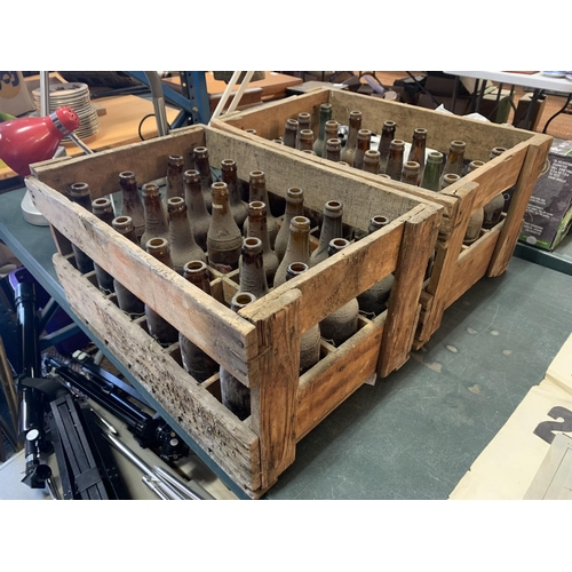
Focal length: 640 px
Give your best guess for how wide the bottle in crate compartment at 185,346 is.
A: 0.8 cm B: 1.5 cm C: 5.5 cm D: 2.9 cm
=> C
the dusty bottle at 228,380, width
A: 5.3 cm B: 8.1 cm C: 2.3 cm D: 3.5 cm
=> A
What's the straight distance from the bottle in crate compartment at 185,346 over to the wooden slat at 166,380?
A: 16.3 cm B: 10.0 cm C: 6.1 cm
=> C
